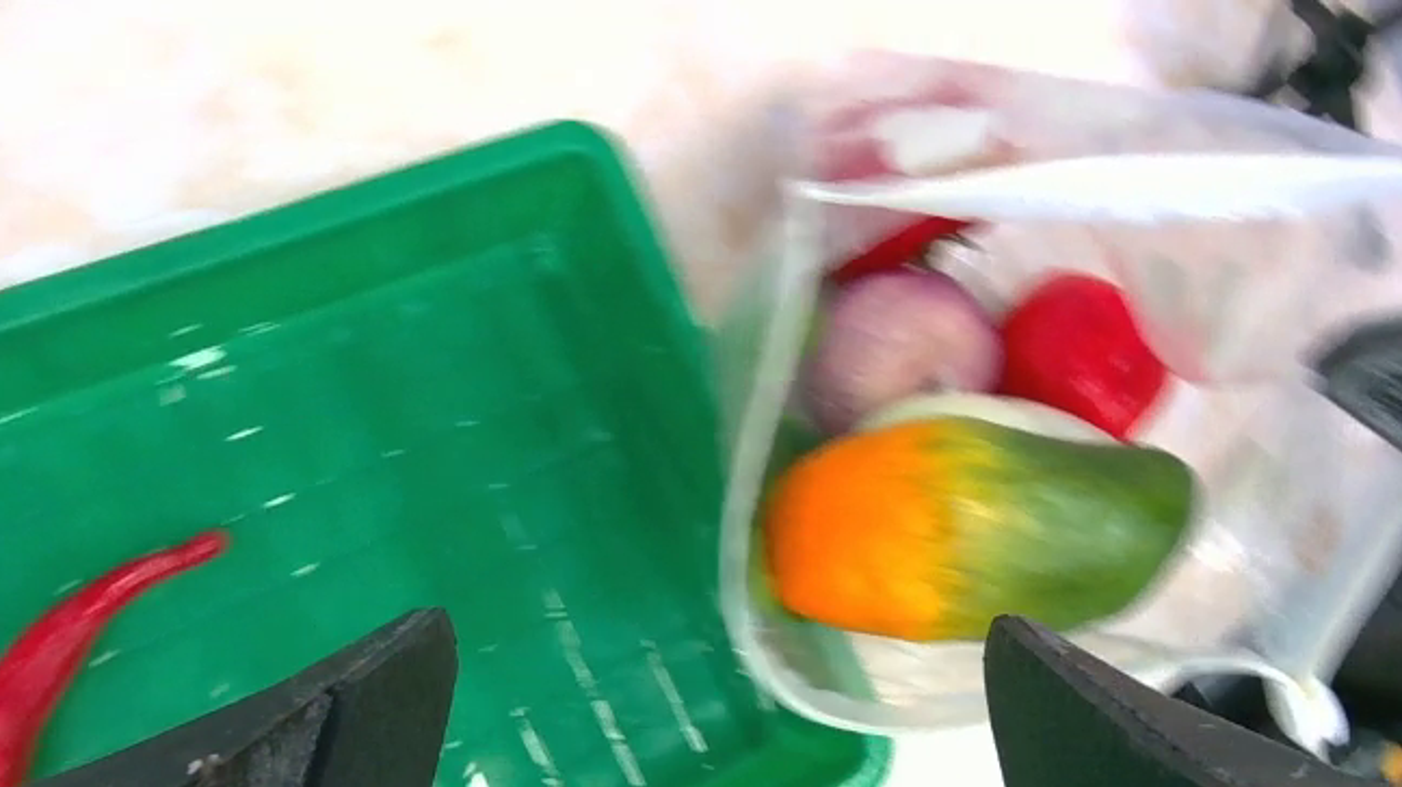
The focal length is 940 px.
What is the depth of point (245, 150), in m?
0.33
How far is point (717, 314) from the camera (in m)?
0.38
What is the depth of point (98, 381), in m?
0.30
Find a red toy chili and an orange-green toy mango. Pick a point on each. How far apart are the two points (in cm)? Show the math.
Red toy chili: pixel (61, 660), depth ≈ 28.1 cm
Orange-green toy mango: pixel (970, 532), depth ≈ 23.7 cm
Offset across the image ≈ 26.6 cm
Depth offset = 28.1 - 23.7 = 4.4 cm
Distance = √(offset across the image² + depth offset²) = √(26.6² + 4.4²) = 27.0 cm
